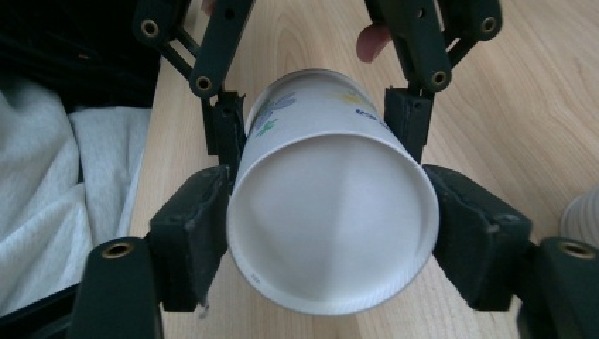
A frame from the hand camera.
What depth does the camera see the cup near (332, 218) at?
7.6 cm
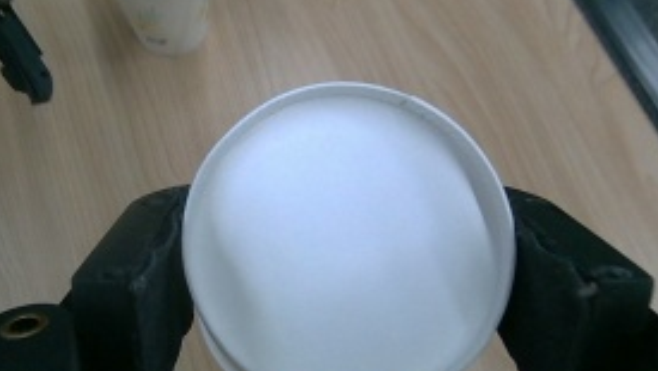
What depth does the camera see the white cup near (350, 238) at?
8.7 cm
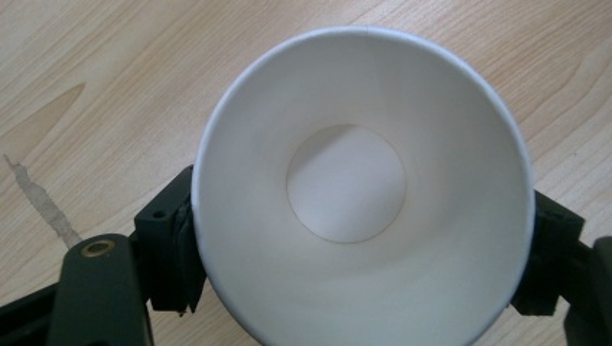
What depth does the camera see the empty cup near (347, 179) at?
13.4 cm
